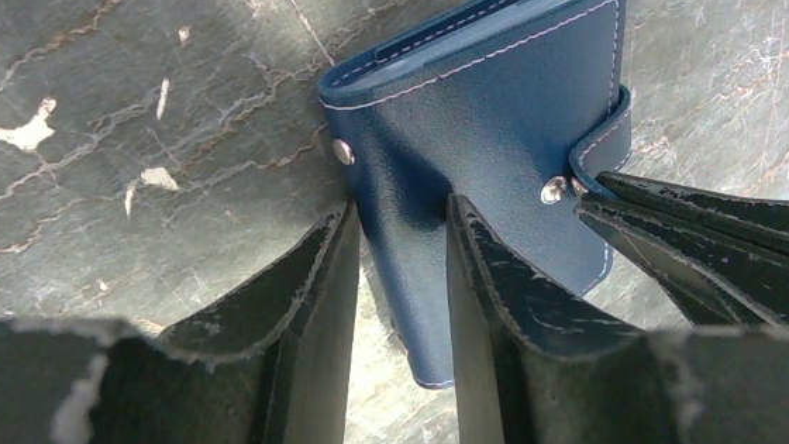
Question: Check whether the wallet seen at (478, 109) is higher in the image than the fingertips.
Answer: yes

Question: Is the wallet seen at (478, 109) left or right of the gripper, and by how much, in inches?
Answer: 0.7 in right

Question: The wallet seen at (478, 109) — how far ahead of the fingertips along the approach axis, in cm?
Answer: 1.1 cm

